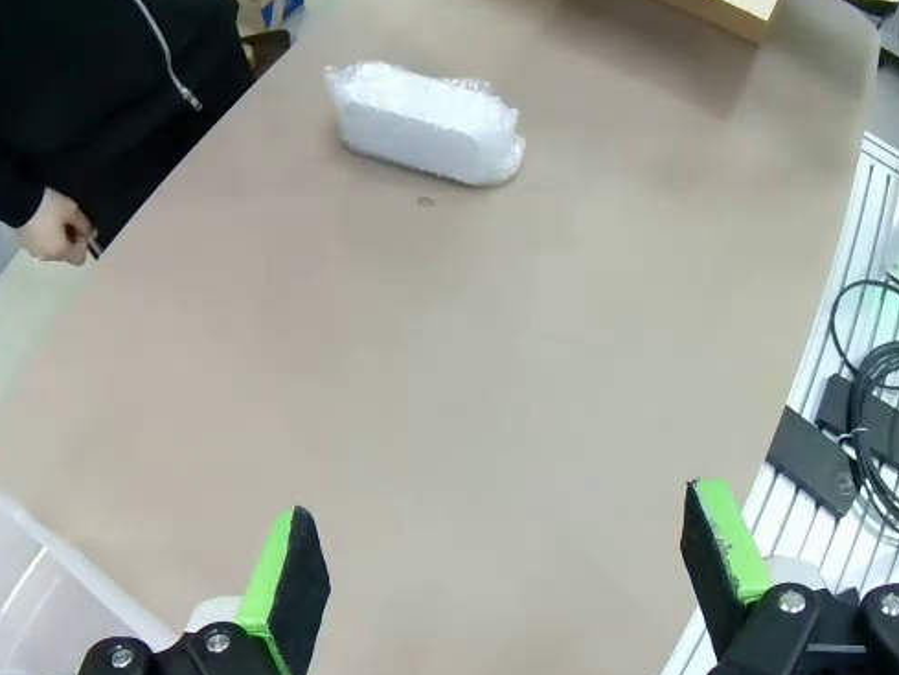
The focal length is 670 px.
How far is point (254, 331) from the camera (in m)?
0.535
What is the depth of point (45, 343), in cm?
52.8
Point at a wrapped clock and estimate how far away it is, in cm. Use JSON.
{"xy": [427, 124], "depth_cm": 52.8}
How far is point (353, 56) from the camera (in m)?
0.662
